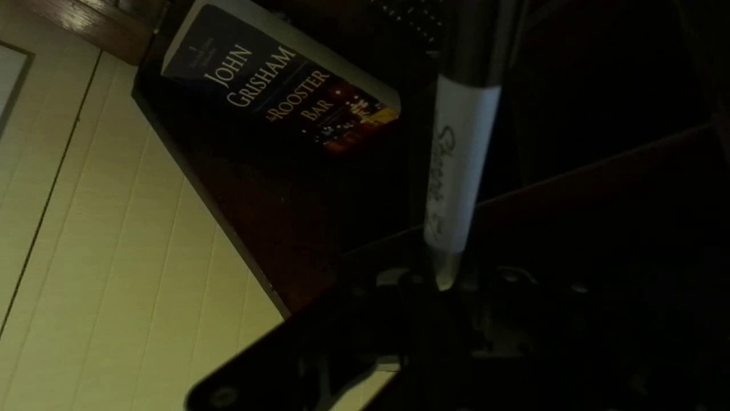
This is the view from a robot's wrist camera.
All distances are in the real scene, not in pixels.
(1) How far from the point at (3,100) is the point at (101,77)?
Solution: 15.7 cm.
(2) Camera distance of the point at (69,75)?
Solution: 74.7 cm.
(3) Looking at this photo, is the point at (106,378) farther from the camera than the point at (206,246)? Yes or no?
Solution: No.
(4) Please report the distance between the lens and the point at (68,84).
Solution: 74.1 cm.
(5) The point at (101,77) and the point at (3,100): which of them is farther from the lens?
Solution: The point at (101,77).
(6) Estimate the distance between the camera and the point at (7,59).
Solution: 70.2 cm.
